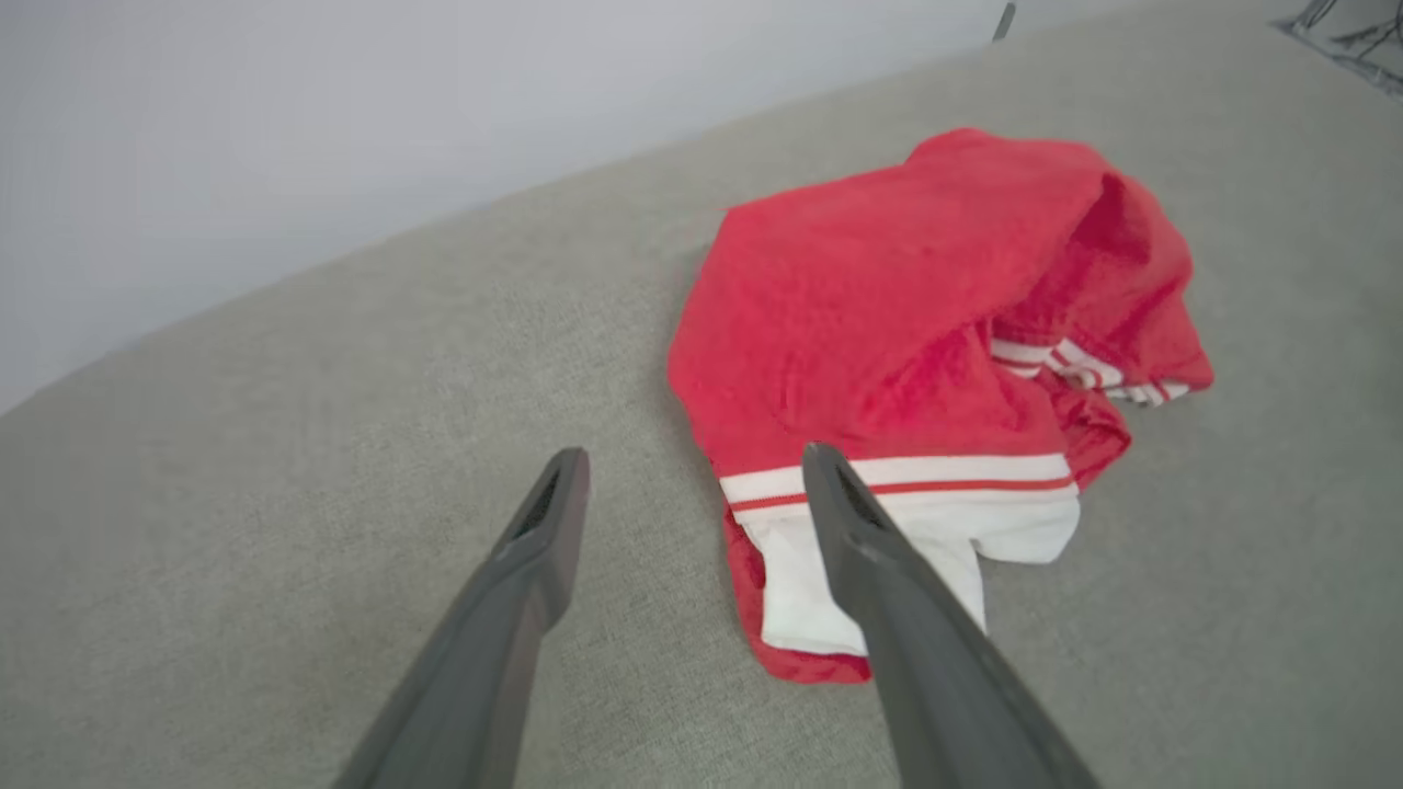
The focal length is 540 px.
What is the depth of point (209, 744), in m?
0.20
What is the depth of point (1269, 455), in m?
0.24
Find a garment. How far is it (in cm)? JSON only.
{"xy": [878, 317], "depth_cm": 20.3}
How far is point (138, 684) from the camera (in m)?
0.21
